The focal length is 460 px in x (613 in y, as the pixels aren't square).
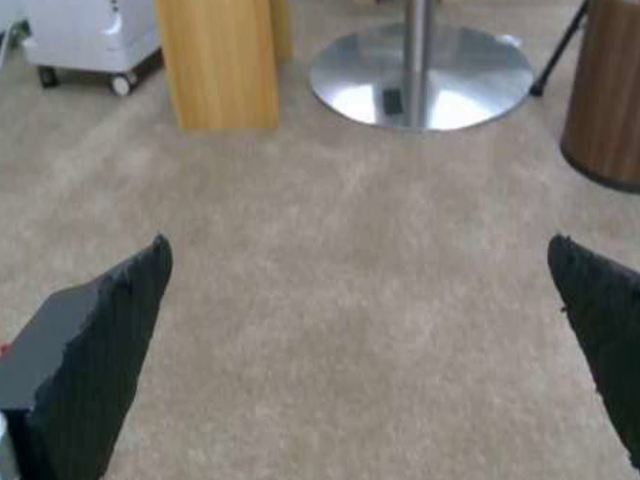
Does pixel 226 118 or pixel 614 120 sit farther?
pixel 226 118

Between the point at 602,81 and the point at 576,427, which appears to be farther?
the point at 602,81

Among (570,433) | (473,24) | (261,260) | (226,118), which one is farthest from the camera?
(473,24)

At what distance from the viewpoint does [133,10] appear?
1.19 metres

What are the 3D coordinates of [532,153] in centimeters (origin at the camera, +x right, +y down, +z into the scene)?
(42.0, -12.9, 90.5)

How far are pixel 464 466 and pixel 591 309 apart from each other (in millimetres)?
445

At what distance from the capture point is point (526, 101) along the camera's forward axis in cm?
105.1

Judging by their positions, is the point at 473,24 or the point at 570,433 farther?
the point at 473,24

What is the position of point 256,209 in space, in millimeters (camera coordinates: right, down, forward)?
(-116, -42, 841)

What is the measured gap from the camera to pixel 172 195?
893 millimetres

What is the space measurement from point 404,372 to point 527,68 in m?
0.81

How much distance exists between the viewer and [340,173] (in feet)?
2.96

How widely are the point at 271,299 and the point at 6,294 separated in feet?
1.42

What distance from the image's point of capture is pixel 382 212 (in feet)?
2.66

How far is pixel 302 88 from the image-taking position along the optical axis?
116.9 cm

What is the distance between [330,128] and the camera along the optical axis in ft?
3.36

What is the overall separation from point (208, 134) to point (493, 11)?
3.267 ft

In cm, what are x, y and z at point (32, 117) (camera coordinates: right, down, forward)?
(-72.4, -23.1, 116.6)

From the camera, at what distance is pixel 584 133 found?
0.82 metres

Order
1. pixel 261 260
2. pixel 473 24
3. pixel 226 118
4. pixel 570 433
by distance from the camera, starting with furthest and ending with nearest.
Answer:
pixel 473 24 > pixel 226 118 > pixel 261 260 > pixel 570 433

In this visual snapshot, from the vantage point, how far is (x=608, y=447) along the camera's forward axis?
50.3 cm

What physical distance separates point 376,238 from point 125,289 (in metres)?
0.68

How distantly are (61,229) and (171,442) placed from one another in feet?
1.52
